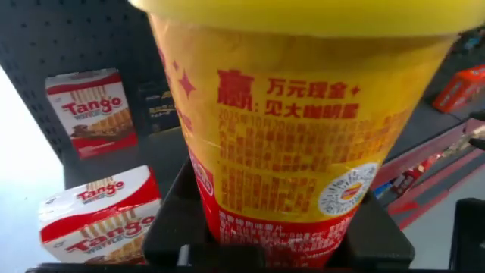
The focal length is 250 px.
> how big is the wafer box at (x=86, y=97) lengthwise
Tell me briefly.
Looks like 12.8 cm.
